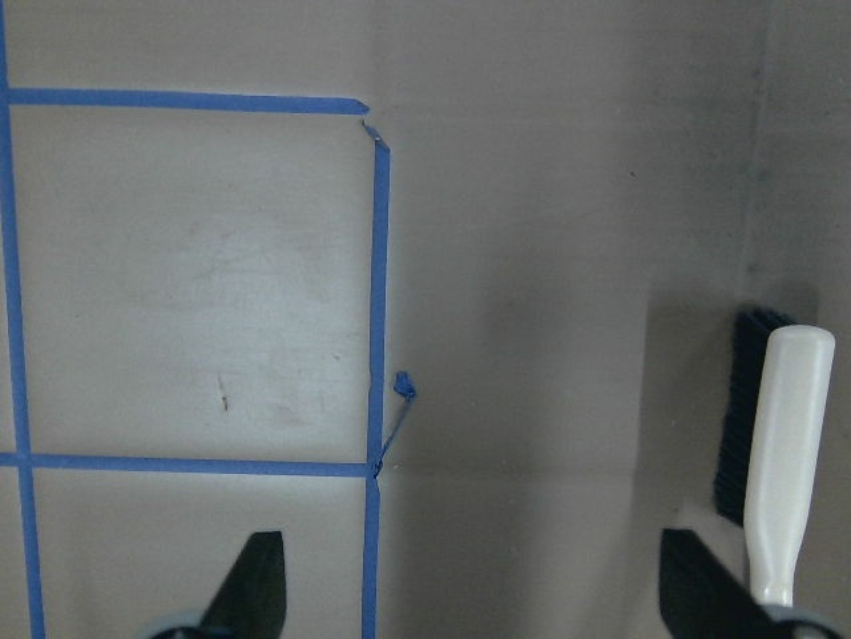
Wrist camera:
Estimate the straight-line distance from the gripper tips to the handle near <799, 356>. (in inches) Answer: 11.3 inches.
